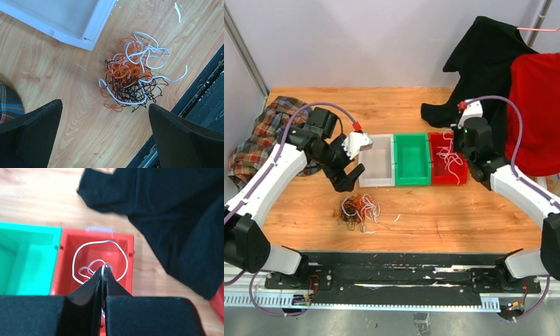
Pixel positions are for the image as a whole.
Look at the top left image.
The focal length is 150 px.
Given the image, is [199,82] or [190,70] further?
[199,82]

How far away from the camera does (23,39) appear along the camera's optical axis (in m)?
0.256

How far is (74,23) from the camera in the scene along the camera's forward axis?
9.97 inches

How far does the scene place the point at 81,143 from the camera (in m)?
0.338

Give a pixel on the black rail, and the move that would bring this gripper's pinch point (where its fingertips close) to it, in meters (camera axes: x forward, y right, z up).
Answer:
(220,70), offset (0.166, 0.229, 0.048)

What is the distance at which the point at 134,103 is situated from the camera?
0.824 feet

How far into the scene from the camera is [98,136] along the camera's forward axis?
33.6 centimetres

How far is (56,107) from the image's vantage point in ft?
0.433

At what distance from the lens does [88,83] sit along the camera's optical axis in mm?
293

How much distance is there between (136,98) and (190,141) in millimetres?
181

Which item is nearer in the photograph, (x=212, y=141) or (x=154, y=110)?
(x=212, y=141)

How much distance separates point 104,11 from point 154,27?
0.334ft

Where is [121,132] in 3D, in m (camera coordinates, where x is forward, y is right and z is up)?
(0.338, 0.022, -0.109)

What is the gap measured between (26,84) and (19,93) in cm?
2.5

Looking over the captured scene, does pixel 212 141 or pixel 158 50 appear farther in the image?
pixel 158 50

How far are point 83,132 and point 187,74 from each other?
0.249m

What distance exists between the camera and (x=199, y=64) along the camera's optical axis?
30.2cm

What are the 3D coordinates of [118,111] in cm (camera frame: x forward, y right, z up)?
(30.8, 1.3, -5.6)
